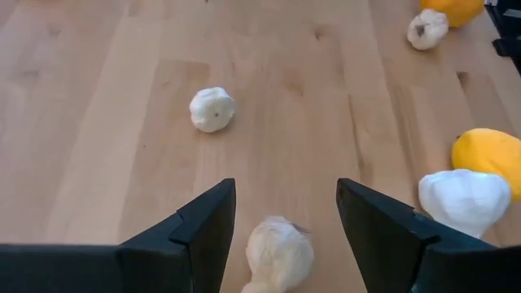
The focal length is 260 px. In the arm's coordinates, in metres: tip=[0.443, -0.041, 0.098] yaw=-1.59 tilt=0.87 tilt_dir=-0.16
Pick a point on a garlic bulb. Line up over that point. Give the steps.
Garlic bulb: at (279, 254)
Going straight down, the gripper lands at: (262, 228)
Gap right in the picture ≈ 0.009 m
Gap up in the picture ≈ -0.016 m
Picture right, in the arm's axes = (cos(yaw), sin(yaw)) = (cos(-1.59), sin(-1.59)) = (-0.019, -1.000)
Picture up, in the arm's axes = (-sin(yaw), cos(yaw)) = (1.000, -0.019)
Move = gap right · picture right + gap up · picture up = 0.009 · (-0.019, -1.000) + (-0.016) · (1.000, -0.019) = (-0.016, -0.009) m
Target = tip + move = (0.443, -0.041) + (-0.016, -0.009) = (0.427, -0.050) m
Distance to move = √((-0.016)² + (-0.009)²) = 0.018 m
Lined up already (within 0.02 m)? 0.018 < 0.02, so yes
